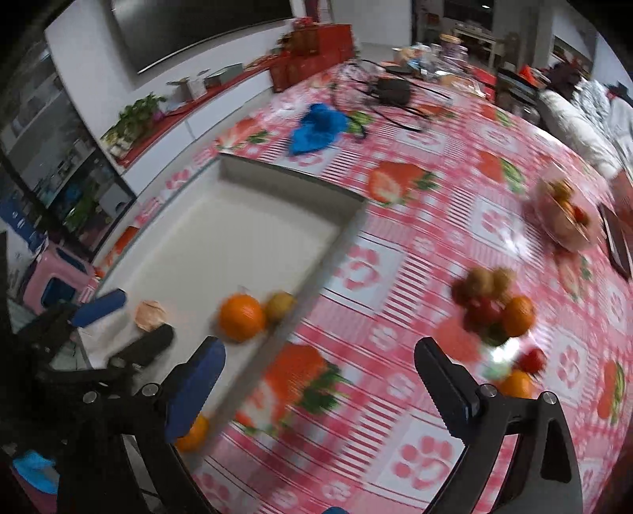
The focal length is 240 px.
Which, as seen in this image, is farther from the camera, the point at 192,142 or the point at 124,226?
the point at 192,142

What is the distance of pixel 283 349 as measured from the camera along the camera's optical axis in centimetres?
18.1

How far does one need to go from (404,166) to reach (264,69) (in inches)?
81.67

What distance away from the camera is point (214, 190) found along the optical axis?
0.281 m

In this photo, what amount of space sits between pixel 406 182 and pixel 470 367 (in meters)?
0.204

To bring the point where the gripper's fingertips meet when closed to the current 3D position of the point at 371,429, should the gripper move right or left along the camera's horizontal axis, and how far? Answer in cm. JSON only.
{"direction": "right", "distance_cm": 3.6}

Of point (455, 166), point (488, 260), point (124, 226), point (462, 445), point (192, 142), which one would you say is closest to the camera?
point (462, 445)

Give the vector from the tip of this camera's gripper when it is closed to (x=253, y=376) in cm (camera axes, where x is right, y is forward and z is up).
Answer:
(-4.4, 1.4, -3.2)

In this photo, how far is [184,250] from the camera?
239mm

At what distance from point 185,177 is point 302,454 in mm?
334

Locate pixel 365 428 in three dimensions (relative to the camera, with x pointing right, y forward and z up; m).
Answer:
(0.033, 0.145, -0.112)

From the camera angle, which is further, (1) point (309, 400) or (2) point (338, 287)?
(2) point (338, 287)

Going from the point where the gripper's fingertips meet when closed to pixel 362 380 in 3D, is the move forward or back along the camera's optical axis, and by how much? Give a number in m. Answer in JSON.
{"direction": "forward", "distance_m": 0.034}

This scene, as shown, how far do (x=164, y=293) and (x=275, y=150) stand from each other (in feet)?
0.779

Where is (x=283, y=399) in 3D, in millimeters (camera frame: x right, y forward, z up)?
(-27, 162, -96)

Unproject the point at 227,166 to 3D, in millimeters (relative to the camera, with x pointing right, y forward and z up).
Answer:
(-118, 278, 133)

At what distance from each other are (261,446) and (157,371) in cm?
11.6

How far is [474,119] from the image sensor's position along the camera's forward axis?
13.02 inches

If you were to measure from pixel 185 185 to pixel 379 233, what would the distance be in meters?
0.229

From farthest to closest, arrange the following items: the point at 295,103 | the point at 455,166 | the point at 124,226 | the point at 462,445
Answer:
1. the point at 124,226
2. the point at 295,103
3. the point at 455,166
4. the point at 462,445

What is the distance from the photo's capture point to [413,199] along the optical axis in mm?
239

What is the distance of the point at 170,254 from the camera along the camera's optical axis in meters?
0.239

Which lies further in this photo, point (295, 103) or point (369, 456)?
point (295, 103)

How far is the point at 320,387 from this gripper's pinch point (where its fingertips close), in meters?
0.060

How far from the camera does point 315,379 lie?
168mm

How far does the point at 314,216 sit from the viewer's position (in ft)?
0.783

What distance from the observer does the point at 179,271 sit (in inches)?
8.90
